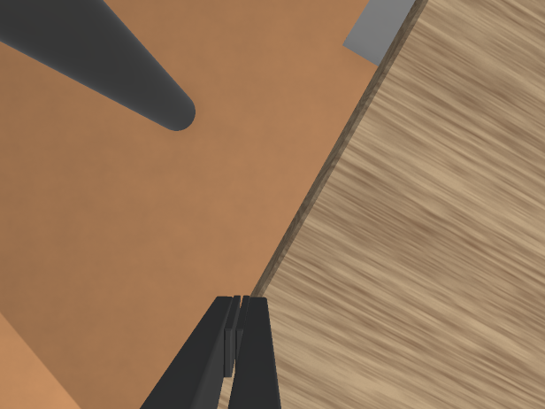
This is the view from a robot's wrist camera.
> Compute the depth of the point at <280, 57> in camera coordinates.
842 millimetres
> How far back from the lens is the point at <413, 198>?
186 millimetres
> How far is the point at <280, 57> to the point at <63, 214>?
627 millimetres
> Let me know the depth of the point at <171, 41>.
831 millimetres
> From the camera's point of view, is the point at <183, 271> more than 360 millimetres away? (Y/N)
Y
> How far from the camera would you say the point at <61, 277> is?
864 millimetres
> What's the depth of the point at <63, 214> in this frame?
853 millimetres
